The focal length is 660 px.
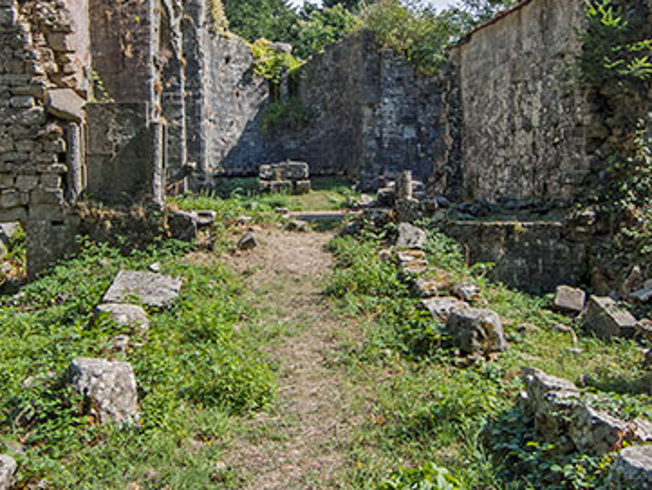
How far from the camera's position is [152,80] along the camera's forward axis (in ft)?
47.0

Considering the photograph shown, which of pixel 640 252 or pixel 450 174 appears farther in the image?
pixel 450 174

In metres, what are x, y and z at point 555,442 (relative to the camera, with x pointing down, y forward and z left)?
(1.34, 4.75, -1.59)

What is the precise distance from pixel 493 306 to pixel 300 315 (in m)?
2.44

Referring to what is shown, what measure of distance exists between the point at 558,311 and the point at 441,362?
2.80m

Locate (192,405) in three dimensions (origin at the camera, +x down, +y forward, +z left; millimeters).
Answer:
(1267, 5454, 1077)

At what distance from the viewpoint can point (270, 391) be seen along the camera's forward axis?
5798mm

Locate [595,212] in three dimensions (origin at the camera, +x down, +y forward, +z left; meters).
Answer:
(-0.52, 9.88, -4.03)

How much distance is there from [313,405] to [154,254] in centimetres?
481

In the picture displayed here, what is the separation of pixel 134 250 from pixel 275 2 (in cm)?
3956

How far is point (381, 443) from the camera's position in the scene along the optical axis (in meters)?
4.97

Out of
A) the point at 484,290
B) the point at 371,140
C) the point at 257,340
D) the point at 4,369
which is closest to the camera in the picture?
the point at 4,369

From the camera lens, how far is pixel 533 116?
11.9 metres

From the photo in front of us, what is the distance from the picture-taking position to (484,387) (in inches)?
227

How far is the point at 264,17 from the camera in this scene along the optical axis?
134 feet

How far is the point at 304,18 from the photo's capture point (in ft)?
117

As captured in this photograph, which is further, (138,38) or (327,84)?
(327,84)

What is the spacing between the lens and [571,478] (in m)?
4.20

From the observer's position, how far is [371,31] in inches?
823

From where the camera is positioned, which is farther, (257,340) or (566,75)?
(566,75)

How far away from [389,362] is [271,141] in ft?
62.2

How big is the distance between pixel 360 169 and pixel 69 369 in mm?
16712

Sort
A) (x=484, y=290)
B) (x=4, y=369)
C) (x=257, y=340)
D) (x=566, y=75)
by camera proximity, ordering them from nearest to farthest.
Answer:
(x=4, y=369) < (x=257, y=340) < (x=484, y=290) < (x=566, y=75)
